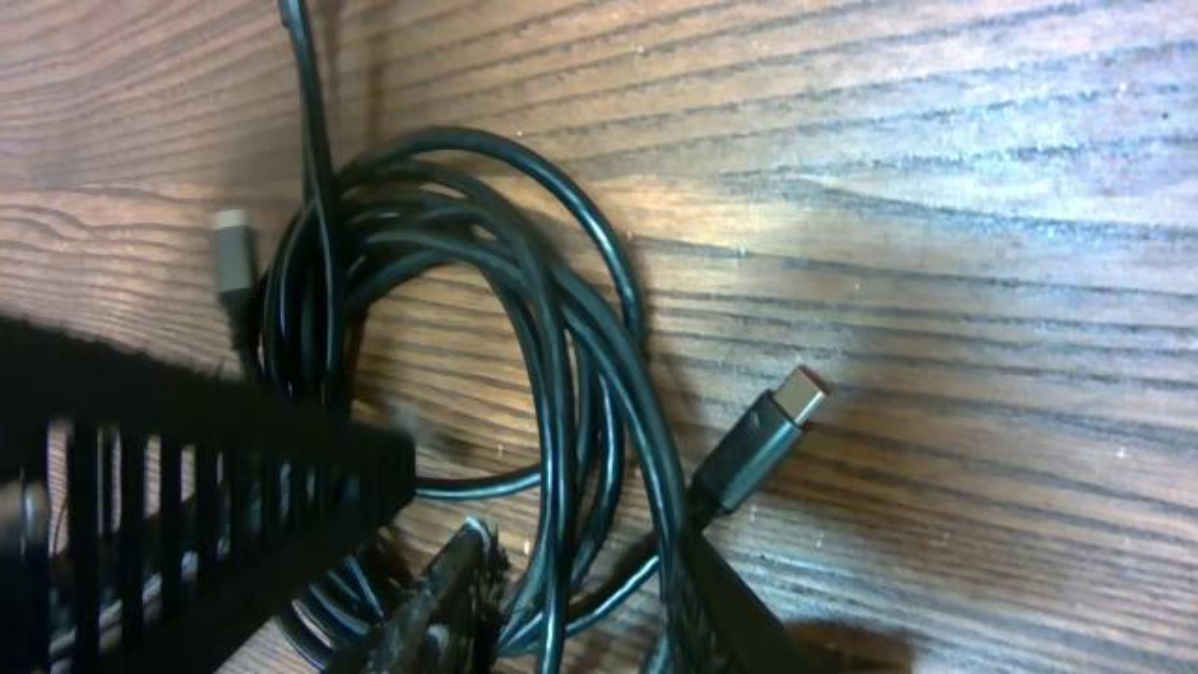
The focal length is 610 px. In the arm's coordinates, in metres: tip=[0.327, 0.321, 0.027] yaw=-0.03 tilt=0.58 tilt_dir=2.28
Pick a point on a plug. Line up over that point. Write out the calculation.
Plug: pixel (770, 440)
Where the gripper would land: (638, 518)
Error right in the image ≈ 0.023 m
Error up in the image ≈ 0.015 m
Image right, in the arm's axes = (cos(yaw), sin(yaw)) = (cos(-0.03), sin(-0.03)) = (1.000, -0.030)
Image up, in the arm's axes = (-sin(yaw), cos(yaw)) = (0.030, 1.000)
Move = error right · image right + error up · image up = 0.023 · (1.000, -0.030) + 0.015 · (0.030, 1.000) = (0.023, 0.014) m
Target = tip + move = (0.327, 0.321) + (0.023, 0.014) = (0.350, 0.335) m
Distance to move = √(0.023² + 0.014²) = 0.027 m
Lined up to begin with (within 0.02 m)? 0.027 ≥ 0.02, so no
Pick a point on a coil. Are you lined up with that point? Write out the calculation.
Coil: pixel (562, 321)
Where the gripper would land: (638, 518)
Error right in the image ≈ -0.016 m
Error up in the image ≈ 0.038 m
Image right, in the arm's axes = (cos(yaw), sin(yaw)) = (cos(-0.03), sin(-0.03)) = (1.000, -0.030)
Image up, in the arm's axes = (-sin(yaw), cos(yaw)) = (0.030, 1.000)
Move = error right · image right + error up · image up = -0.016 · (1.000, -0.030) + 0.038 · (0.030, 1.000) = (-0.015, 0.038) m
Target = tip + move = (0.327, 0.321) + (-0.015, 0.038) = (0.312, 0.359) m
Distance to move = √((-0.015)² + 0.038²) = 0.041 m
Lined up (within 0.02 m)? 0.041 ≥ 0.02, so no
